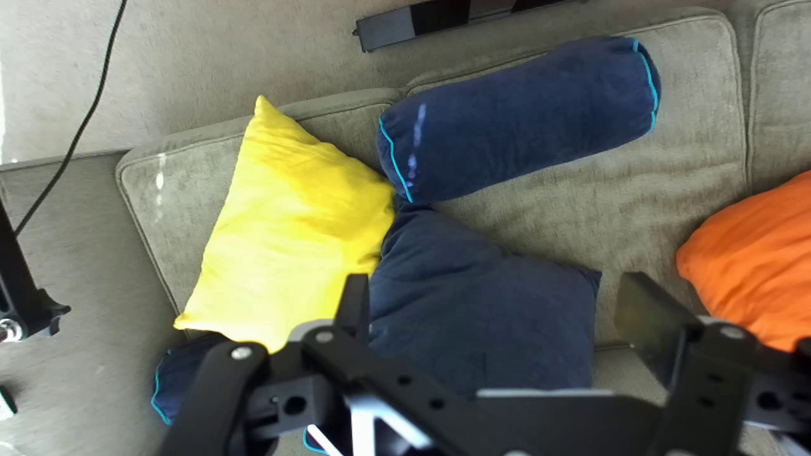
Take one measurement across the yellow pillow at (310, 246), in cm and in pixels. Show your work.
Real span ≈ 28.5 cm
Edges: (220, 213), (372, 269)
Span in the image = sqrt((372 - 220)^2 + (269 - 213)^2) = 162 px
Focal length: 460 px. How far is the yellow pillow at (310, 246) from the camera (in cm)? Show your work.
Depth = focal length * real span / span in the image = 460 * 28.5 / 162 = 80.9 cm
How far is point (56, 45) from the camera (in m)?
1.30
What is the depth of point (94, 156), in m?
0.87
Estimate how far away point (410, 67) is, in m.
1.20
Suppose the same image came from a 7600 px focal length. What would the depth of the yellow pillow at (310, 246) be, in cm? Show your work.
Depth = focal length * real span / span in the image = 7600 * 28.5 / 162 = 1337.0 cm
